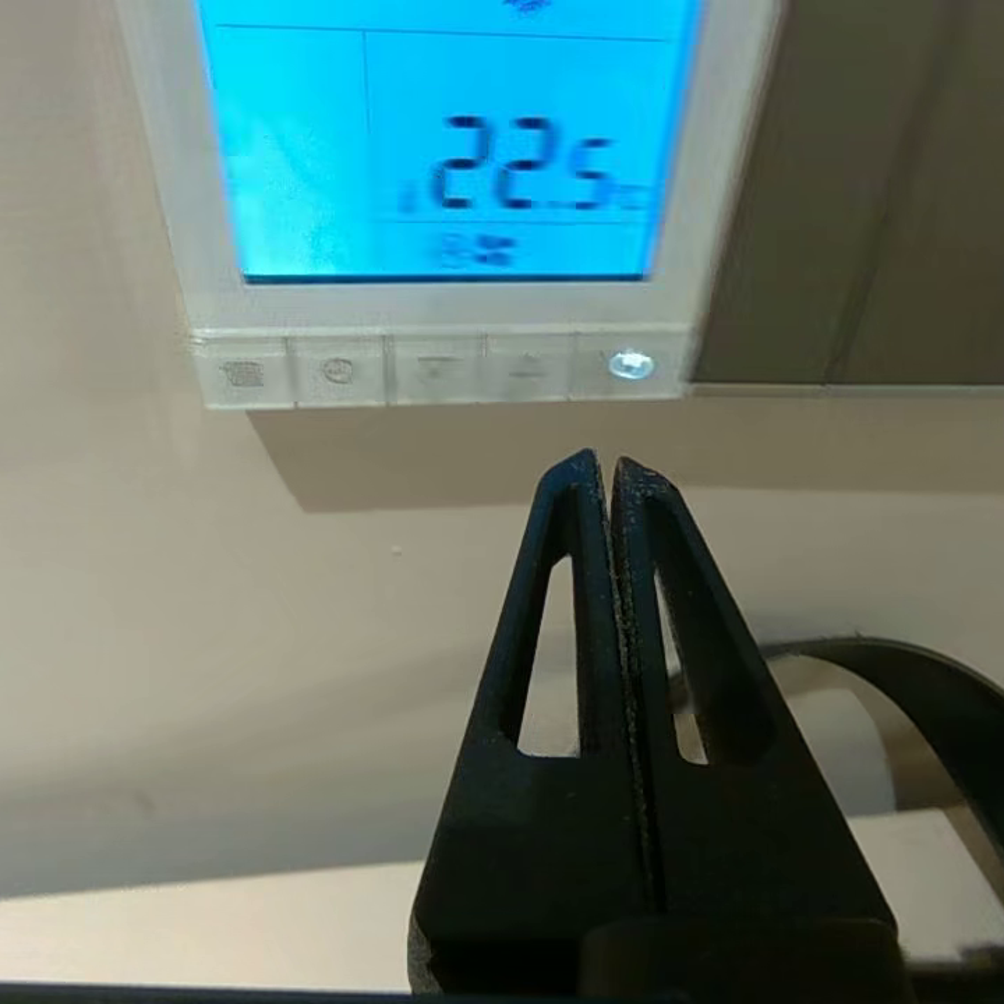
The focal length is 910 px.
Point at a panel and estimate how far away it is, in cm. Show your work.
Pixel: (727, 166)
Edge pixels: (162, 204), (734, 204)
Span in the image = 734 - 162 = 572 px
Physical span ≈ 8.7 cm
Depth = focal length × physical span / span in the image = 910 × 8.7 / 572 = 13.8 cm
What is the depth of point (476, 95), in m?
0.127
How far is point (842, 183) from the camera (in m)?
0.146
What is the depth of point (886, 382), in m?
0.176
